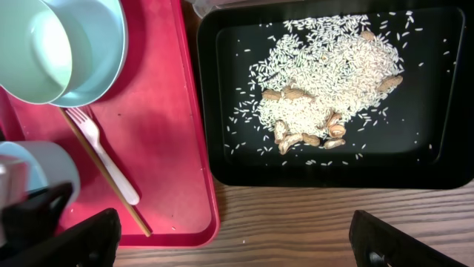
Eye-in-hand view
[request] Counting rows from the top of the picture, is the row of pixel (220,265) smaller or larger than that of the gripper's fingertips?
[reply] larger
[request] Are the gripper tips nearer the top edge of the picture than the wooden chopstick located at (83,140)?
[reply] no
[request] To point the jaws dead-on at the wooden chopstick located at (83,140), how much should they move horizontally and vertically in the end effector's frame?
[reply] 21.3 cm left, 7.7 cm down
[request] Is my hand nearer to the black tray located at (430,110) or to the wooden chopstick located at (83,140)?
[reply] the black tray
